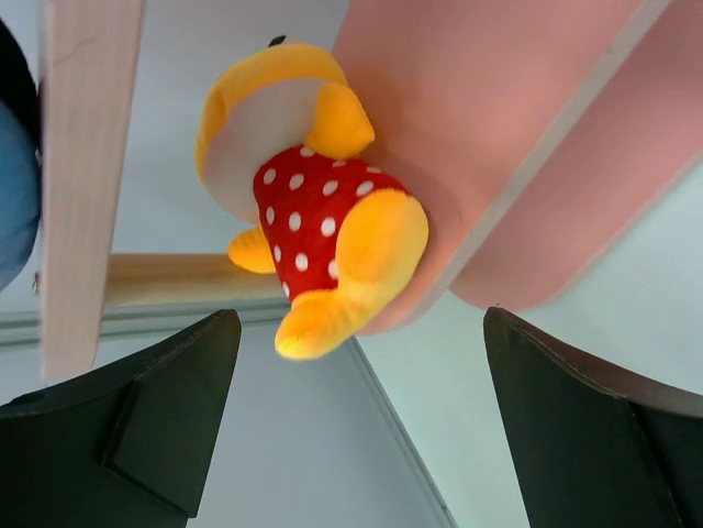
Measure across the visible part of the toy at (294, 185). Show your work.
Physical size: about 15.5 cm
Edges: (227, 70), (372, 317)
Size in pixels = sqrt((372 - 227)^2 + (317 - 70)^2) = 286 px
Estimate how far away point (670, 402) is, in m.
0.07
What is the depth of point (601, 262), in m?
0.34
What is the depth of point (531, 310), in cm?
38.6
